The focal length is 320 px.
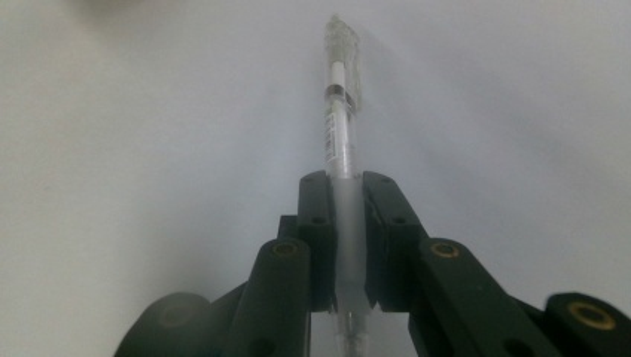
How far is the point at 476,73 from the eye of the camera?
0.566 feet

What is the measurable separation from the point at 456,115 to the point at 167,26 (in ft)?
0.58

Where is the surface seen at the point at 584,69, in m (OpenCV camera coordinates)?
(0.140, -0.057, 0.167)

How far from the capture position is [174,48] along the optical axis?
194 millimetres

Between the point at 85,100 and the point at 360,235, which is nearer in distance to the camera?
the point at 360,235

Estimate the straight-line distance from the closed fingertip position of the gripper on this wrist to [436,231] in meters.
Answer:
0.07

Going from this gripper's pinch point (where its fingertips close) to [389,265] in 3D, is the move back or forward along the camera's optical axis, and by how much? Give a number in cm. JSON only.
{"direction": "back", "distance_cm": 3.9}

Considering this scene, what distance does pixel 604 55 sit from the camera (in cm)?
16.7

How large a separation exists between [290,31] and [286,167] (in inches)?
3.20

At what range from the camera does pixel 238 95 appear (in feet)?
0.60

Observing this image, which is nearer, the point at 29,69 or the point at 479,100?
the point at 479,100

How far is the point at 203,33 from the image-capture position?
194 mm

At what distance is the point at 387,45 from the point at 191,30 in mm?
118

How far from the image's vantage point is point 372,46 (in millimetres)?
181

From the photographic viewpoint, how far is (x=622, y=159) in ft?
0.51

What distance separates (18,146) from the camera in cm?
19.1

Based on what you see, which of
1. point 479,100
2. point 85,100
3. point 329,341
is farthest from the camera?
point 85,100

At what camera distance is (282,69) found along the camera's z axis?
7.25 inches

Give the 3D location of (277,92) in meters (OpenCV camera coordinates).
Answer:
(-0.021, -0.048, 0.181)

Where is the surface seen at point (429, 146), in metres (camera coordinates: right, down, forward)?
(0.059, -0.016, 0.167)

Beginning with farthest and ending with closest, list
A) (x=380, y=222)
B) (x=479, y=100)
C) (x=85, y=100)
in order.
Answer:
(x=85, y=100)
(x=479, y=100)
(x=380, y=222)

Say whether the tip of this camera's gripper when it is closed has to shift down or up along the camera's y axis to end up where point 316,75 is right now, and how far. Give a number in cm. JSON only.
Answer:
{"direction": "up", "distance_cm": 6.4}

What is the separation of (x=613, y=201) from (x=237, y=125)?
192 millimetres

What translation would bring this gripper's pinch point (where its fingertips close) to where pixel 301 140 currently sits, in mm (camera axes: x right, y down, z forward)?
(-16, -27, 62)

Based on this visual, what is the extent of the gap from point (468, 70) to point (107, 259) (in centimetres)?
21.8

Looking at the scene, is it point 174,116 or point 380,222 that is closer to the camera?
point 380,222

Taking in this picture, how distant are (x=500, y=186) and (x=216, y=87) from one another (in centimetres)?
16.1
